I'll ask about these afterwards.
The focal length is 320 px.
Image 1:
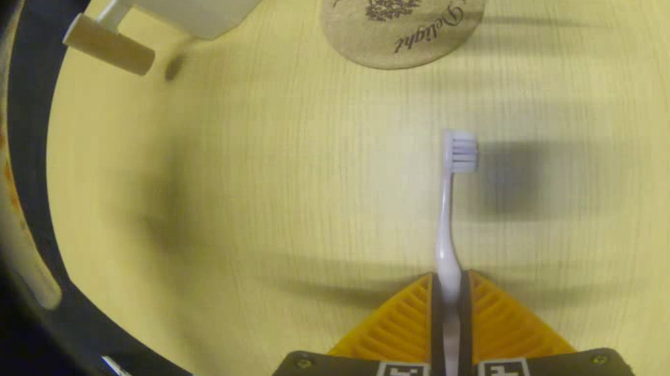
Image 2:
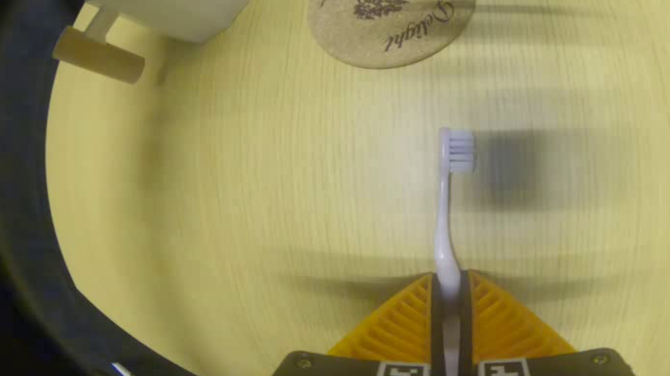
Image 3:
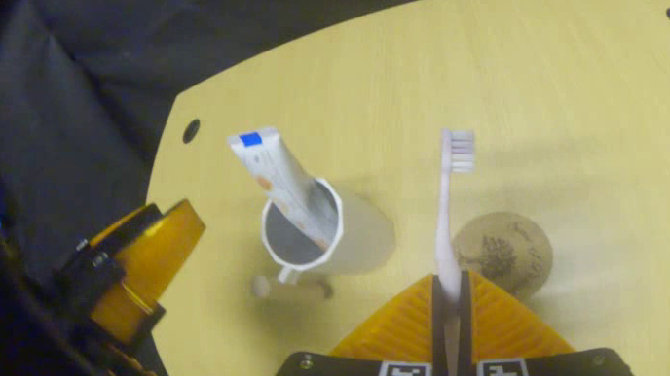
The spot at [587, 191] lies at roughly 9.0in from the camera.
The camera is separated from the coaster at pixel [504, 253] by 10.1in.
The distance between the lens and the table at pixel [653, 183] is 7.4in.
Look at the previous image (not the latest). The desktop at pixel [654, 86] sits 3.3in from the camera.
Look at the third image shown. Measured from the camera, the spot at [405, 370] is 2.9in away.
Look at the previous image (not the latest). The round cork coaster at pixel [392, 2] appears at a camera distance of 5.0in.
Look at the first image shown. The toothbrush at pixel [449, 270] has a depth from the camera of 5.0in.
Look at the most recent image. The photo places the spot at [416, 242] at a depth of 11.9in.
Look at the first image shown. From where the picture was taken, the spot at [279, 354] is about 6.9in away.
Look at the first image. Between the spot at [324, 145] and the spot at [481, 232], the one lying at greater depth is the spot at [324, 145].
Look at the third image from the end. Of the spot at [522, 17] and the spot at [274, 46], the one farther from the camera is the spot at [274, 46].
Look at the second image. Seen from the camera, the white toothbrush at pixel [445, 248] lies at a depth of 5.0in.
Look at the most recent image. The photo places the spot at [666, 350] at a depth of 4.9in.
